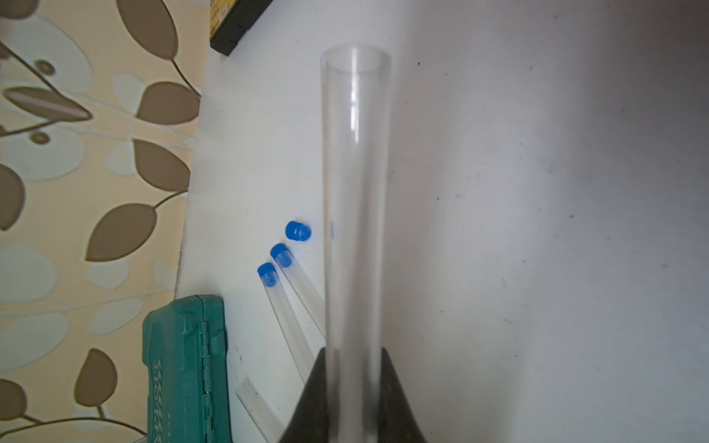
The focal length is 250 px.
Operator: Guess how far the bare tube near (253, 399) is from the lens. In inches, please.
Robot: 10.6 in
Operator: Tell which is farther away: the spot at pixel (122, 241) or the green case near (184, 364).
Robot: the spot at pixel (122, 241)
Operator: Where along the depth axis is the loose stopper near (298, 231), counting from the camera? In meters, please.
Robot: 0.217 m
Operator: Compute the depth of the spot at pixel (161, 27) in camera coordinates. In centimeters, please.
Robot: 41.0 cm
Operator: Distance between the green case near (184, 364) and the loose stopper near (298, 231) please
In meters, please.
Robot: 0.207 m
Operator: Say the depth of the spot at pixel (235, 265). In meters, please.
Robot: 0.312 m
